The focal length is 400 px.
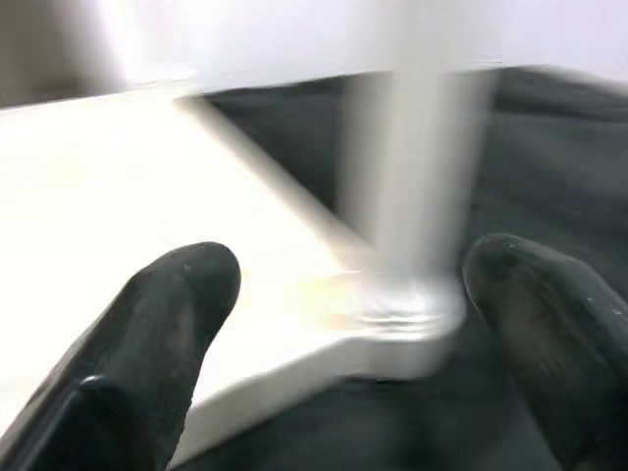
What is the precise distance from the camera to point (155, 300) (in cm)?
6.7

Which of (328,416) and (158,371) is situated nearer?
(158,371)

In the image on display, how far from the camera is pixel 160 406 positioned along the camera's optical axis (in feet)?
0.207

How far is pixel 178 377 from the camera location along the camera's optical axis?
68 millimetres

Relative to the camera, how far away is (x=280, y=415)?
0.181 m

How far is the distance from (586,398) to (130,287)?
7.7cm

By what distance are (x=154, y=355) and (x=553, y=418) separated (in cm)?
6.9

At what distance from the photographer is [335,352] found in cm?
18.8

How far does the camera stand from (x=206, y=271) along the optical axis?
0.083 metres

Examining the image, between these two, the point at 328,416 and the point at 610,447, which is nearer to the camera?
the point at 610,447

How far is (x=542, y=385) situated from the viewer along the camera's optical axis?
0.072 meters

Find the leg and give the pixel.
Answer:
(412, 197)

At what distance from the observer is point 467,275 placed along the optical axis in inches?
3.89

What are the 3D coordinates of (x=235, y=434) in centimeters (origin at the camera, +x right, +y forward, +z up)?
(-3.6, 17.4, -8.7)

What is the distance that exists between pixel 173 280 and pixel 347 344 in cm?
12.9

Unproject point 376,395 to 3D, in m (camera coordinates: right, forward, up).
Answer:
(0.028, 0.187, -0.075)

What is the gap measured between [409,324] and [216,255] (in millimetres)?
130

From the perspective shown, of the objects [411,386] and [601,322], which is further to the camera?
[411,386]
